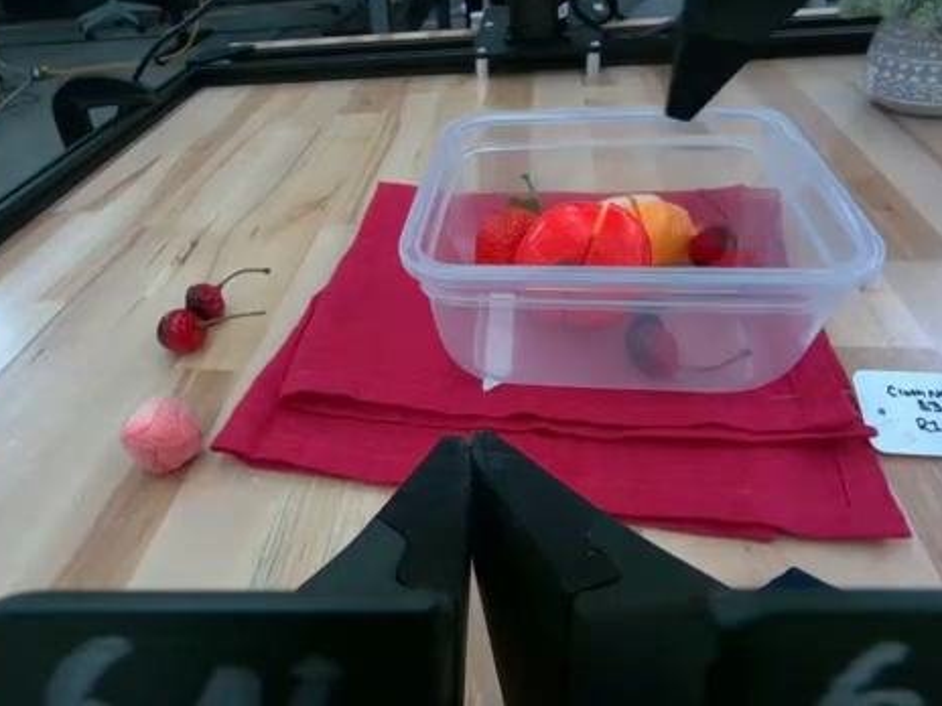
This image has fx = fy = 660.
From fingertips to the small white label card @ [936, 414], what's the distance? 250 millimeters.
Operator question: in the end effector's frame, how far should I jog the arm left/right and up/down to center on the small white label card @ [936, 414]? 201 millimeters right, 58 millimeters down.
